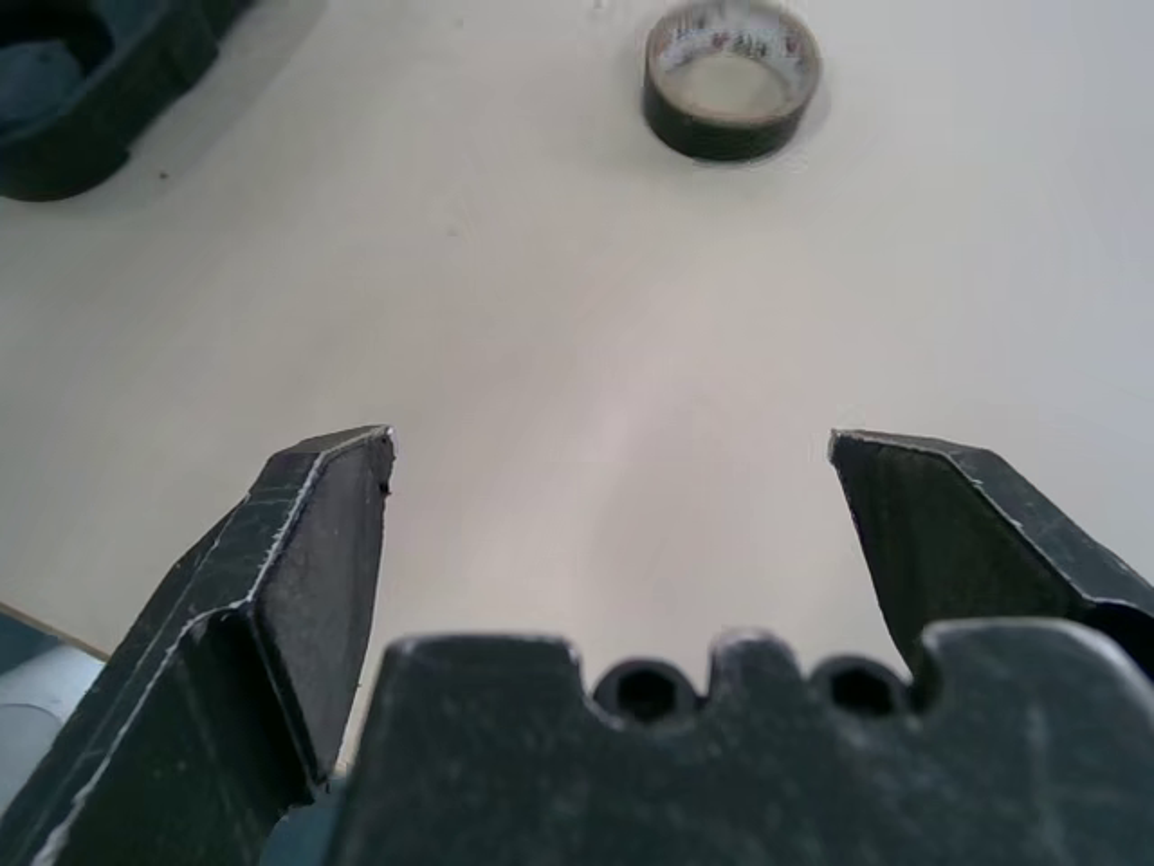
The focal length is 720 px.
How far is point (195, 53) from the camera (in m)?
0.230
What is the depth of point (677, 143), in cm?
23.0
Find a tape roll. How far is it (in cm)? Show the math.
Position in the image: (740, 121)
Edge pixels: (644, 80), (817, 80)
Size in the image = 817 - 644 = 173 px
Actual size: about 5.5 cm
Distance from the camera = focal length * actual size / size in the image = 720 * 5.5 / 173 = 22.9 cm
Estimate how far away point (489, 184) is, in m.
0.227
